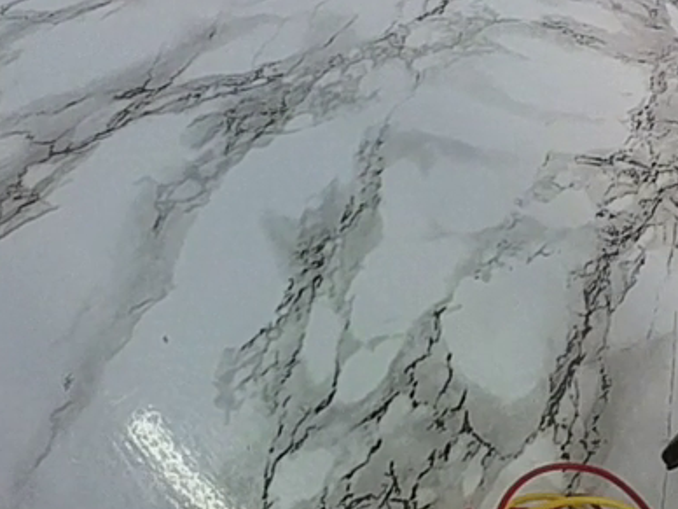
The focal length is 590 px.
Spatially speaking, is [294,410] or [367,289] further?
[367,289]

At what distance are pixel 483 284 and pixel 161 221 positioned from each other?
11.5 centimetres

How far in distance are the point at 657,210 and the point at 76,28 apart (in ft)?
0.923

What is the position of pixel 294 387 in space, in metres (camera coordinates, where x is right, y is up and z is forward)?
(-0.014, -0.040, 0.175)

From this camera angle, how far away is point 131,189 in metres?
0.206

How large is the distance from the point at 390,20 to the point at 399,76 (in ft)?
0.143

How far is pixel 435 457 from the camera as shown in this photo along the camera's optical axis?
0.168m

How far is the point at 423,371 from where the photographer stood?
0.599 ft

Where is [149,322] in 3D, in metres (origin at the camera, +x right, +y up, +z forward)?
(-0.060, -0.020, 0.180)

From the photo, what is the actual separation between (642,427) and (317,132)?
0.165 meters

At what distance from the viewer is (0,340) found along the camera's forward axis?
170 millimetres

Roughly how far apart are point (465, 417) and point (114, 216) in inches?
5.41

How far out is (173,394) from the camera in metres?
0.169

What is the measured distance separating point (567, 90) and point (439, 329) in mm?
155

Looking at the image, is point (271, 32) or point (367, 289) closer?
point (367, 289)

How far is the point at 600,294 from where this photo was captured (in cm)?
20.7

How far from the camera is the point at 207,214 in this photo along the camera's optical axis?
0.669ft

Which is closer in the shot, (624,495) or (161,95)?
(624,495)

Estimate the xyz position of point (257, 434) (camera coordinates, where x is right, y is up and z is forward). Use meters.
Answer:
(-0.024, -0.052, 0.166)

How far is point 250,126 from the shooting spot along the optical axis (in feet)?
0.749

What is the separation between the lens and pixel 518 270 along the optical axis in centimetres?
20.8

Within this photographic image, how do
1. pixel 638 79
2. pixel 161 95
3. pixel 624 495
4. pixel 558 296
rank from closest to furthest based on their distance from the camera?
pixel 624 495
pixel 558 296
pixel 161 95
pixel 638 79

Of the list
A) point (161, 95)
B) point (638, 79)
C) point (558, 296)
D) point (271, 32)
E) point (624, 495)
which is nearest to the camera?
point (624, 495)
